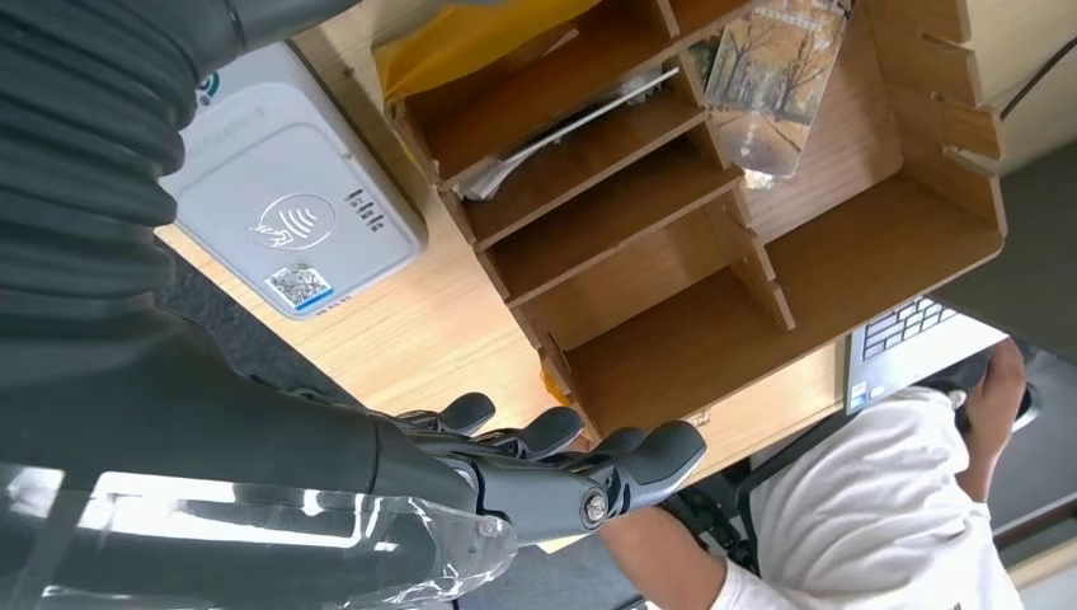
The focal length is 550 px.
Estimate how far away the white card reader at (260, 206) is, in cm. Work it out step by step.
True size ≈ 8.3 cm
Edge pixels: (206, 247), (355, 136)
Size in pixels = √((355 - 206)² + (247 - 136)²) = 186 px
Distance = focal length × true size / size in pixels = 550 × 8.3 / 186 = 24.5 cm
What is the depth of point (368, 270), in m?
0.271
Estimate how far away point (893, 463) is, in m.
0.730
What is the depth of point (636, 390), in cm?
24.8
